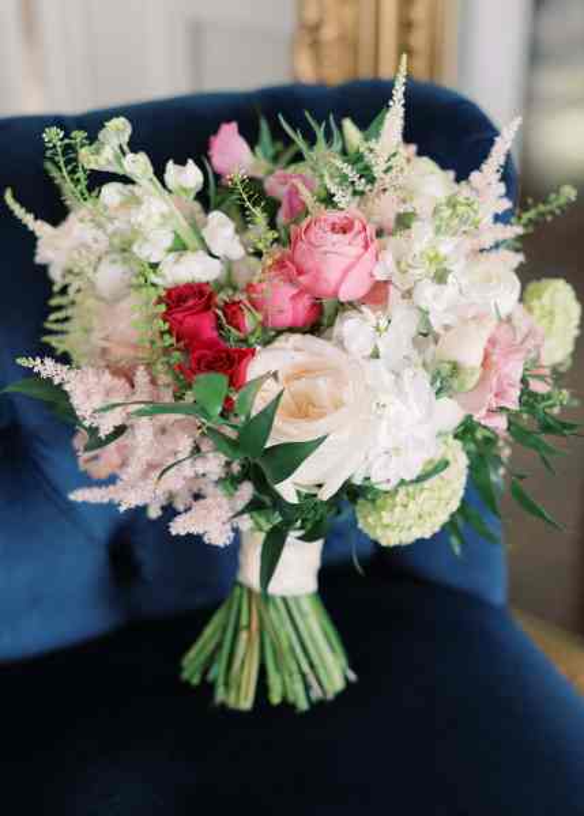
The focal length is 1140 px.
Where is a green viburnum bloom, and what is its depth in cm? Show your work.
Position in the image: (417, 503)
Endpoints: (370, 536), (467, 467)
Apparent size = sqrt((467 - 370)^2 + (536 - 467)^2) = 119 px
True size ≈ 7.4 cm
Depth = focal length * true size / apparent size = 1140 * 7.4 / 119 = 70.9 cm
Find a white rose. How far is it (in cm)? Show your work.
Position in the image: (317, 408)
Endpoints: (294, 335), (339, 487)
Apparent size = sqrt((339 - 294)^2 + (487 - 335)^2) = 159 px
True size ≈ 8.7 cm
Depth = focal length * true size / apparent size = 1140 * 8.7 / 159 = 62.4 cm
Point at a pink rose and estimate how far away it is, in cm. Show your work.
Position in the image: (503, 371)
Endpoints: (481, 422), (526, 313)
Apparent size = sqrt((526 - 481)^2 + (422 - 313)^2) = 118 px
True size ≈ 6.8 cm
Depth = focal length * true size / apparent size = 1140 * 6.8 / 118 = 65.7 cm
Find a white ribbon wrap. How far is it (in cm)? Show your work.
Position in the image: (287, 567)
Endpoints: (240, 559), (317, 571)
Apparent size = sqrt((317 - 240)^2 + (571 - 559)^2) = 78 px
True size ≈ 5.4 cm
Depth = focal length * true size / apparent size = 1140 * 5.4 / 78 = 78.9 cm
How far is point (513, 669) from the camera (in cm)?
84.7
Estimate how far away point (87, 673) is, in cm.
86.1
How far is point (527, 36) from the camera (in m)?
1.096
